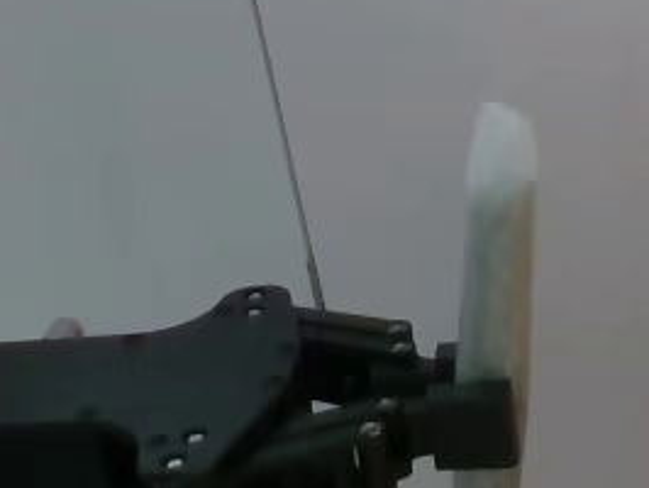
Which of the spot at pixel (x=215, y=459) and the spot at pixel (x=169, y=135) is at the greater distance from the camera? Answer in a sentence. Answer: Between the spot at pixel (x=215, y=459) and the spot at pixel (x=169, y=135), the object deeper in the scene is the spot at pixel (x=169, y=135).
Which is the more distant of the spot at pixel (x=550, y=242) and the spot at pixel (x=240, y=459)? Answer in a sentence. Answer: Of the spot at pixel (x=550, y=242) and the spot at pixel (x=240, y=459), the more remote from the camera is the spot at pixel (x=550, y=242).
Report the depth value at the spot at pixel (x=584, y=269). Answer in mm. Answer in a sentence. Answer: The distance between the lens and the spot at pixel (x=584, y=269) is 590 millimetres.
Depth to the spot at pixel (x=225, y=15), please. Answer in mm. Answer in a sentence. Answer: As far as I can tell, the spot at pixel (x=225, y=15) is 713 millimetres from the camera.
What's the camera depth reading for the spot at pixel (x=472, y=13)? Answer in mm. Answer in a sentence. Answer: The distance from the camera to the spot at pixel (x=472, y=13) comes out to 603 millimetres.
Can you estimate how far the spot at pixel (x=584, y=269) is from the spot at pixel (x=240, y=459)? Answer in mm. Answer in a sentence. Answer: The spot at pixel (x=240, y=459) and the spot at pixel (x=584, y=269) sit about 320 millimetres from each other.
